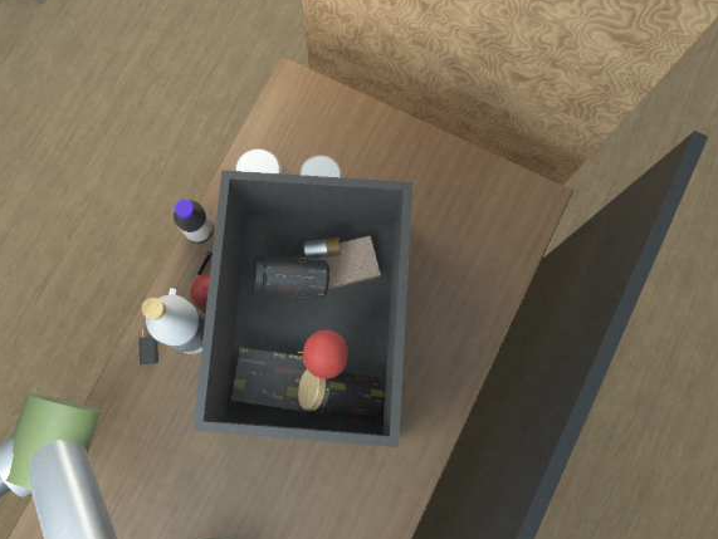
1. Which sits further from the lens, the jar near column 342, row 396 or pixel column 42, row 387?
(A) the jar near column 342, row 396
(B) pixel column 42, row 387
B
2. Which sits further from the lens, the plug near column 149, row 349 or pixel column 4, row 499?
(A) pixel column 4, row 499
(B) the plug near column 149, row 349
A
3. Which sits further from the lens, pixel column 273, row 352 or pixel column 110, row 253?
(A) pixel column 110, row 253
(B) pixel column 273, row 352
A
